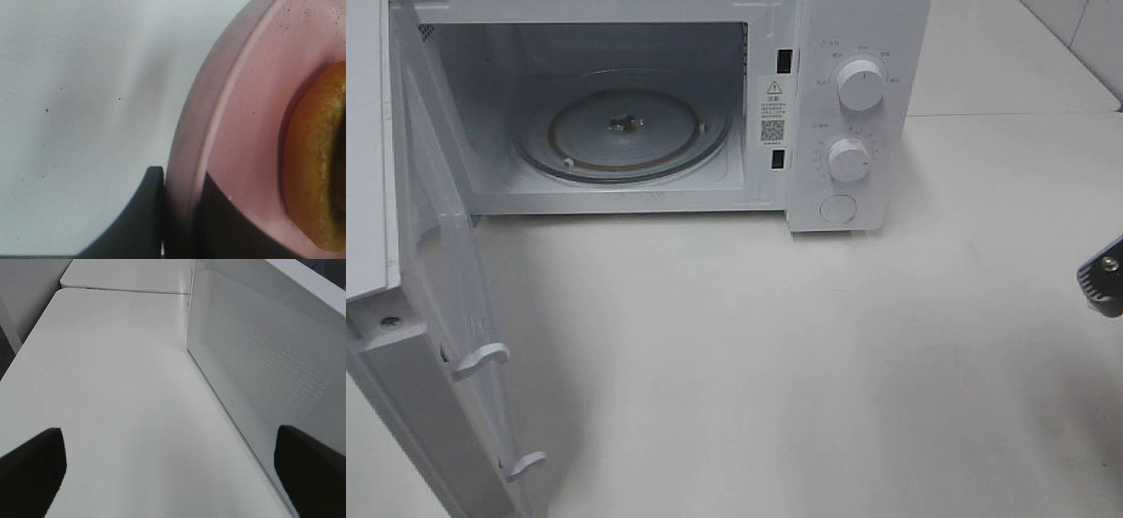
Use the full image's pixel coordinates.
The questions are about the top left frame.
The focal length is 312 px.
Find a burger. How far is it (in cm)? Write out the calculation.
Pixel: (328, 155)
Edge pixels: (325, 70), (325, 250)
Span in the image = 250 - 70 = 180 px
True span: about 8.8 cm
Depth = focal length * true span / span in the image = 312 * 8.8 / 180 = 15.3 cm
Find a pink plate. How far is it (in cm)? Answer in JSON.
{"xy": [243, 106], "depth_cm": 13.8}
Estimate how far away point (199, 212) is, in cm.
8.5
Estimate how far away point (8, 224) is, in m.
0.208
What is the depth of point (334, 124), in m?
0.144
